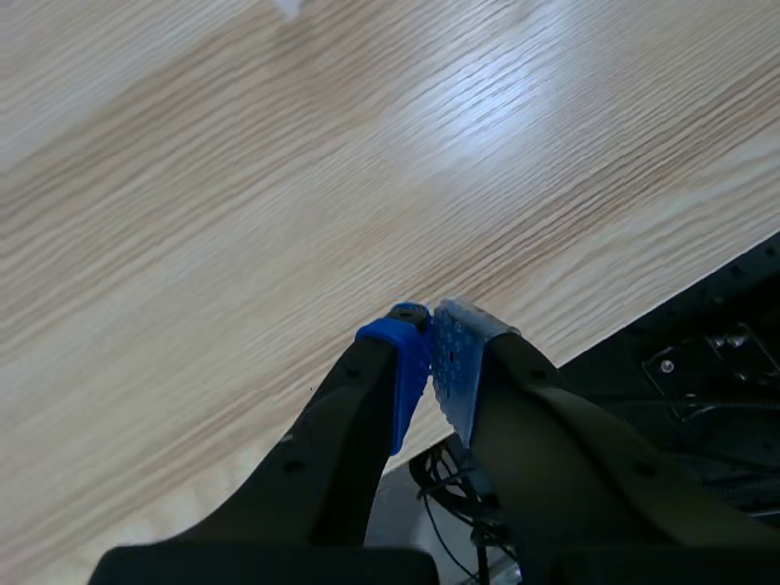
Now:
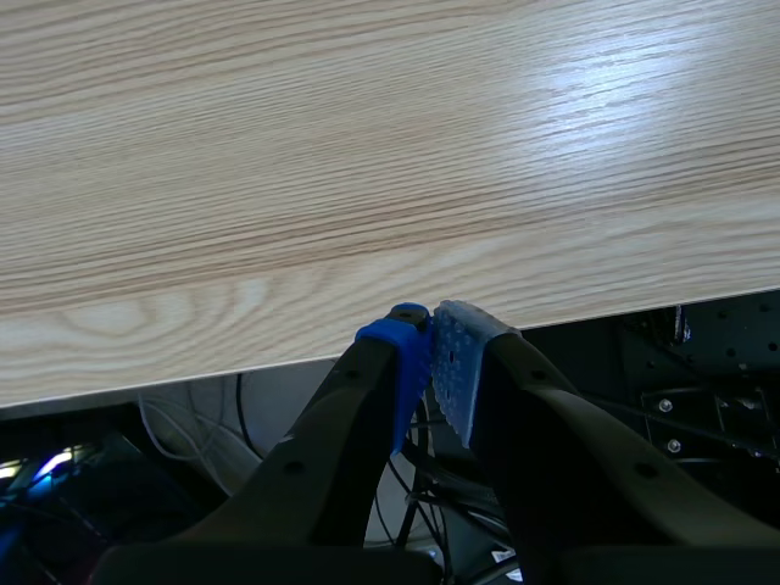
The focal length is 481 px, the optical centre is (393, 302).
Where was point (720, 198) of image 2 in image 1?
[629, 213]
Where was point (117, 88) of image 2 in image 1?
[51, 321]
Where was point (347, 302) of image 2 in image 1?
hidden
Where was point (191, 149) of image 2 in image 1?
[142, 352]
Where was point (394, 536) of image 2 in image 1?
[474, 573]
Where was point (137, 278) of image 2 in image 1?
[138, 493]
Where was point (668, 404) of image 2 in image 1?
[669, 363]
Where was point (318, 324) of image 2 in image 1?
hidden
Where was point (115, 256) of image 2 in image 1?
[110, 481]
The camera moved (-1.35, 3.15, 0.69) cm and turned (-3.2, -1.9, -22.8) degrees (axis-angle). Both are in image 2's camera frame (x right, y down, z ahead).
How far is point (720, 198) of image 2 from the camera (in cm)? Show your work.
In image 1: (629, 213)
Lens distortion: small
Without the rotation = (629, 213) rotated by (3.2, 1.9, 22.8) degrees = (672, 288)
Parallax in y = 288 - 198 = 90 px
Pixels from centre = 288 - 302 = -14 px
Depth = (focal length · move down - pixels from centre · move ahead) / parallax = (481 · 3.15 - (-14) · 0.69) / 90 = (1515.15 - (-9.66)) / 90 = 1524.81 / 90 = 16.9 cm
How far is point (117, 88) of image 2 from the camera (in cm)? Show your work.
In image 1: (51, 321)
Lens distortion: small
Without the rotation = (51, 321) rotated by (3.2, 1.9, 22.8) degrees = (96, 166)
Parallax in y = 166 - 88 = 78 px
Pixels from centre = 166 - 302 = -136 px
Depth = (focal length · move down - pixels from centre · move ahead) / parallax = (481 · 3.15 - (-136) · 0.69) / 78 = (1515.15 - (-93.84)) / 78 = 1608.99 / 78 = 20.6 cm
